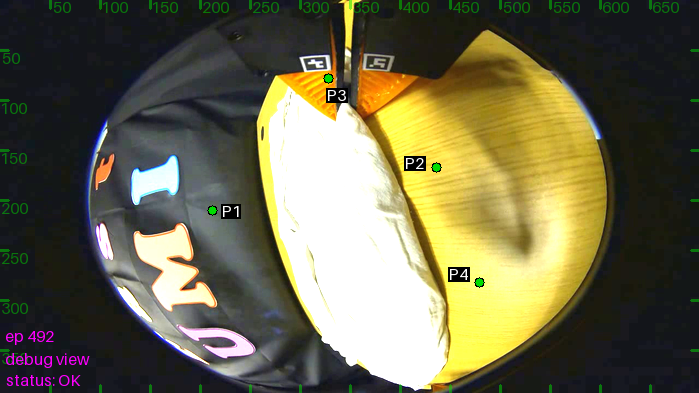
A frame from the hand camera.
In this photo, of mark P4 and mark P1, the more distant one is mark P1.
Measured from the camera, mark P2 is 9.7 cm away.
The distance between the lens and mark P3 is 8.0 cm.
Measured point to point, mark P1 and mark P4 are 70.6 cm apart.
